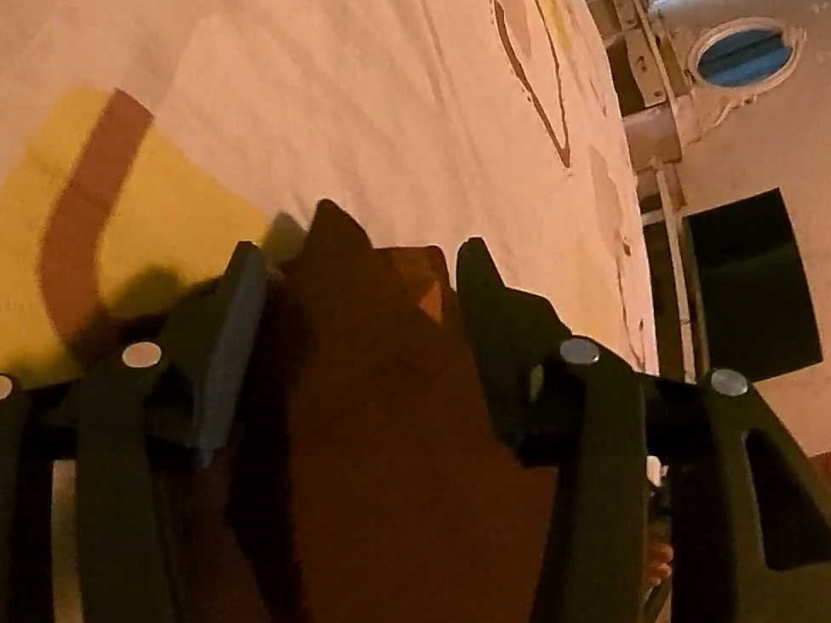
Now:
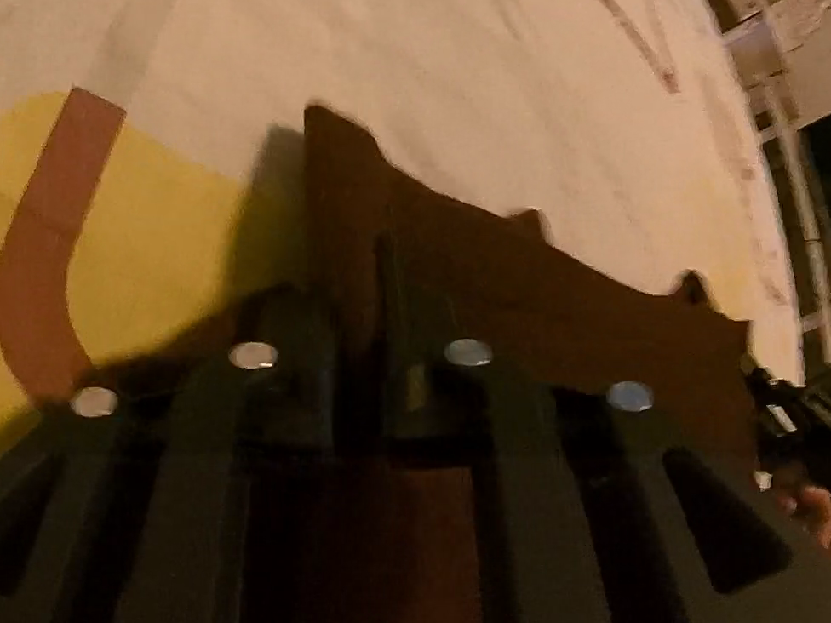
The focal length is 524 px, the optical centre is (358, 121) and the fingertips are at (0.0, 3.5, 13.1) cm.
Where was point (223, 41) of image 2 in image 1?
[226, 69]
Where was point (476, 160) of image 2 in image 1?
[394, 198]
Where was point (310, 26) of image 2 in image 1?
[288, 67]
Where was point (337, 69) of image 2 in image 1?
[303, 107]
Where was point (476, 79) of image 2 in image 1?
[405, 128]
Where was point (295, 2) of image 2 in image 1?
[280, 44]
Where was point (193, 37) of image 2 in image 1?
[206, 62]
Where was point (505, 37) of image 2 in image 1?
[431, 97]
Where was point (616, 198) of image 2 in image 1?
[501, 249]
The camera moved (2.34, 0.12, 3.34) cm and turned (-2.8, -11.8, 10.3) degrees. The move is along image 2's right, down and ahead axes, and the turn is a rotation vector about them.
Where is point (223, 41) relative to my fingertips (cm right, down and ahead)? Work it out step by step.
Same point in image 1: (226, 69)
Lens distortion: small
Without the rotation = (226, 69) rotated by (2.8, 11.8, -10.3) degrees = (327, 59)
Parallax in x = 327 - 223 = 104 px
Pixels from centre = 327 - 358 = -31 px
Depth = (focal length × move right - pixels from centre × move ahead) / parallax = (524 × 2.34 - (-31) × 3.34) / 104 = (1226.16 - (-103.54)) / 104 = 1329.7 / 104 = 12.8 cm
Right of the camera = (x - centre x) × depth / focal length = (223 - 358) × 12.8 / 524 = -3.3 cm
Down from the camera = (y - centre y) × depth / focal length = (41 - 121) × 12.8 / 524 = -2.0 cm
Offset = (right, down, depth) - fingertips = (-3.3, -2.0, 12.8) - (0.0, 3.5, 13.1) = (-3.3, -5.5, -0.3) cm
Would the fingertips close on that exact spot? no
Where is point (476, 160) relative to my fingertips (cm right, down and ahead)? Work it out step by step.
Same point in image 1: (394, 198)
Lens distortion: small
Without the rotation = (394, 198) rotated by (2.8, 11.8, -10.3) degrees = (516, 157)
Parallax in x = 516 - 476 = 40 px
Pixels from centre = 516 - 358 = 158 px
Depth = (focal length × move right - pixels from centre × move ahead) / parallax = (524 × 2.34 - 158 × 3.34) / 40 = (1226.16 - 527.72) / 40 = 698.44 / 40 = 17.5 cm
Right of the camera = (x - centre x) × depth / focal length = (476 - 358) × 17.5 / 524 = 3.9 cm
Down from the camera = (y - centre y) × depth / focal length = (160 - 121) × 17.5 / 524 = 1.3 cm
Offset = (right, down, depth) - fingertips = (3.9, 1.3, 17.5) - (0.0, 3.5, 13.1) = (3.9, -2.2, 4.4) cm
Would the fingertips close on that exact spot? no
